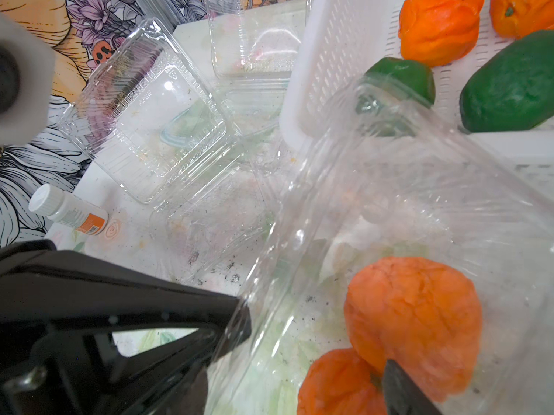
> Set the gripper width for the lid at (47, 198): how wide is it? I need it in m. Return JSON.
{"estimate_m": 0.041}
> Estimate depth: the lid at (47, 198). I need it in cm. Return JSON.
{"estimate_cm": 33.0}
